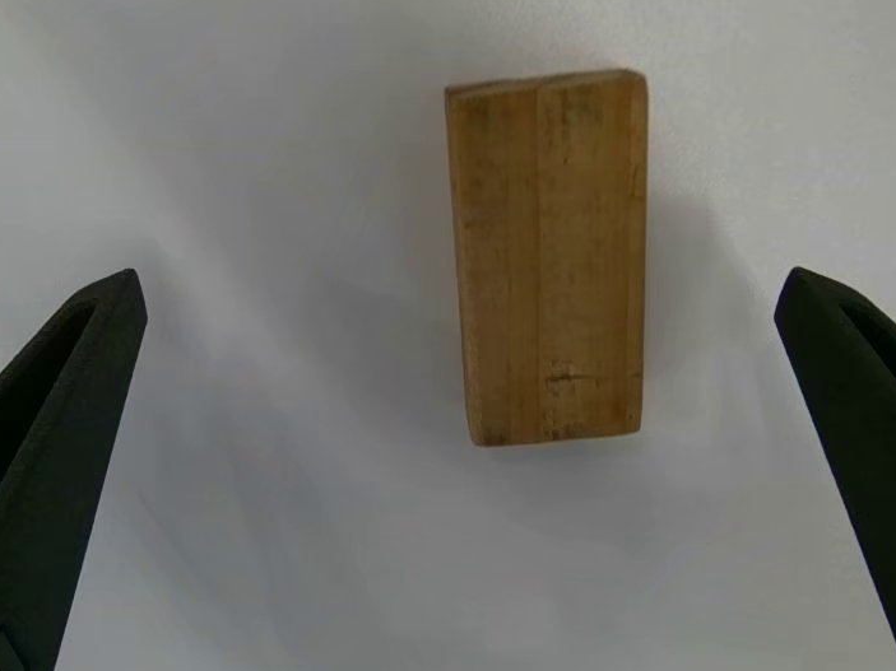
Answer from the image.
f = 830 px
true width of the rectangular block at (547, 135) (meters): 0.032
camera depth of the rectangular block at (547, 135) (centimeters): 13.2
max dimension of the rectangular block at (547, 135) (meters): 0.064
